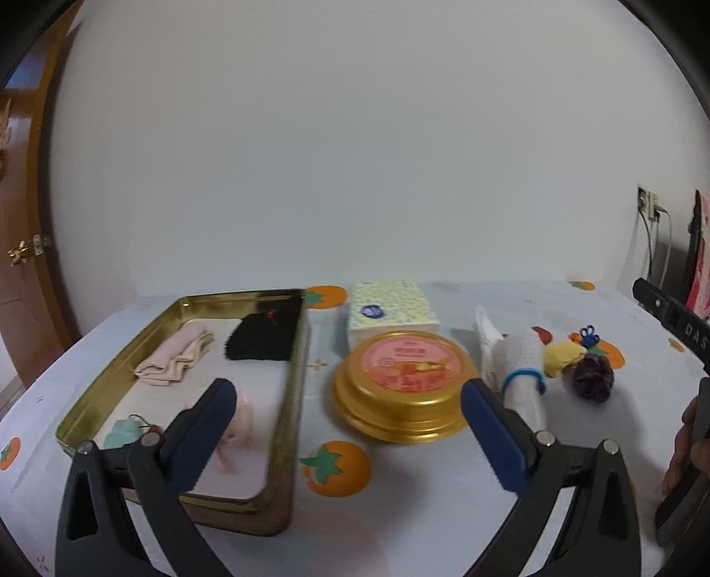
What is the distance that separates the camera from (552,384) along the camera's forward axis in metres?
0.22

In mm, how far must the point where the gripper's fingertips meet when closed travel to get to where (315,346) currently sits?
193

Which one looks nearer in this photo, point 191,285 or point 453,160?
point 453,160

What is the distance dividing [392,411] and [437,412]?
30 millimetres

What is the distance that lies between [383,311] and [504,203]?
0.36 meters

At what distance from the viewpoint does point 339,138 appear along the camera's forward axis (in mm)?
391

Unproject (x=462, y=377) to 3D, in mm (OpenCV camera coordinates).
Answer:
(82, 52, 175)

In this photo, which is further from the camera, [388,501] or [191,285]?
[191,285]

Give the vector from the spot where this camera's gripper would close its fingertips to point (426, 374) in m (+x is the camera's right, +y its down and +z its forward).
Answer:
(0.057, 0.015, 0.052)

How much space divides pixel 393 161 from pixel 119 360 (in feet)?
1.57

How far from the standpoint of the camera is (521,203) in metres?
0.42

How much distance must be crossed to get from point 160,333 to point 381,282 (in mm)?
296

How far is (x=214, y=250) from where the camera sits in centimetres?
47.6

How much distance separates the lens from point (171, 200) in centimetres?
42.9

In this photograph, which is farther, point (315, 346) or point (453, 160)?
point (453, 160)

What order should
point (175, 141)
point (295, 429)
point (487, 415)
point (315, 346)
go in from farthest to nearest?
point (175, 141) > point (315, 346) > point (295, 429) > point (487, 415)

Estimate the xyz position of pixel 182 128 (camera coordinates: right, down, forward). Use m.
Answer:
(-0.315, -0.336, 0.367)

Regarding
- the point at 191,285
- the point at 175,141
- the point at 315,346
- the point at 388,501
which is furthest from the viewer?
the point at 191,285

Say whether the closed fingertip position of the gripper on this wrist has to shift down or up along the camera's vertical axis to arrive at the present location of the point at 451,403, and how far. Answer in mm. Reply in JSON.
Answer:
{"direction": "down", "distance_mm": 30}

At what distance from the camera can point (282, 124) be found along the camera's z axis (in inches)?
14.88

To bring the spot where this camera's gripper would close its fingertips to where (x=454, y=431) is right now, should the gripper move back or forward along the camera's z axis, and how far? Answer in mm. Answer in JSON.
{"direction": "forward", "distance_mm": 25}

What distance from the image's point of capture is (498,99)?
334mm

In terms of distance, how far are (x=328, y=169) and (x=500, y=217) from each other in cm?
33.1

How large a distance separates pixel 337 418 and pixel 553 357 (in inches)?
9.40

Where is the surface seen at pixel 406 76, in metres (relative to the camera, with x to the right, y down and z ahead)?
(0.101, -0.388, 0.333)

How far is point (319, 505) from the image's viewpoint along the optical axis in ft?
0.46

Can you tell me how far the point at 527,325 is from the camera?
333 millimetres
